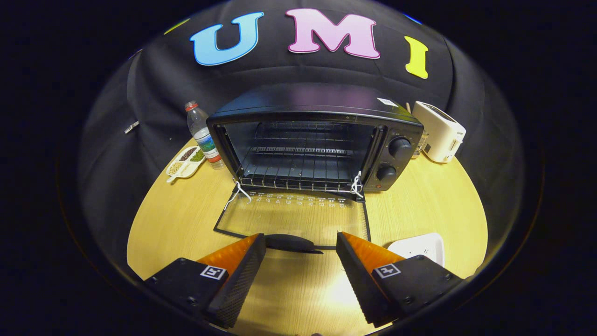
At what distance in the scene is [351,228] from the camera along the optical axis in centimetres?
26.0

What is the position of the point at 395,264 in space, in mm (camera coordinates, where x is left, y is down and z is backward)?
(-57, 64, -65)

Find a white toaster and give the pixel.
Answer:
[440, 131]

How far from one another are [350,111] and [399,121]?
0.073 meters

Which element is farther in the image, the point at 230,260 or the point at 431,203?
the point at 431,203

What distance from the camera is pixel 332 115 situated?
17.5cm

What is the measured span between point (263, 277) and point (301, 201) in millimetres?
186

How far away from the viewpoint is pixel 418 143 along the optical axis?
188 millimetres

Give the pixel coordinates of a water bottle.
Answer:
(202, 133)

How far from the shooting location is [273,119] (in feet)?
0.606

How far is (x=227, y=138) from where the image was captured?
22.8 centimetres

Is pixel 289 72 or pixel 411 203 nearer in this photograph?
pixel 411 203

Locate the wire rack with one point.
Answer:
[298,168]

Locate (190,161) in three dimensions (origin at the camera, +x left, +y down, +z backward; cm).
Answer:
(36.5, -4.7, -40.2)

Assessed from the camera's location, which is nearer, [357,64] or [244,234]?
[244,234]

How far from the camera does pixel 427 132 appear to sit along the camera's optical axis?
353mm

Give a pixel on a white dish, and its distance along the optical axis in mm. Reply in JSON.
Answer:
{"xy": [419, 248], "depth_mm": 199}

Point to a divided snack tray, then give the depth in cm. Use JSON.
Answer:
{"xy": [185, 162], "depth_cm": 40.1}

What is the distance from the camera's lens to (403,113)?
7.26 inches

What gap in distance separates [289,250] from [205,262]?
0.182 m

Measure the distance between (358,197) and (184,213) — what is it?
39.8cm

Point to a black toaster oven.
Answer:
[312,140]

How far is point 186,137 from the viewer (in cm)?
59.8
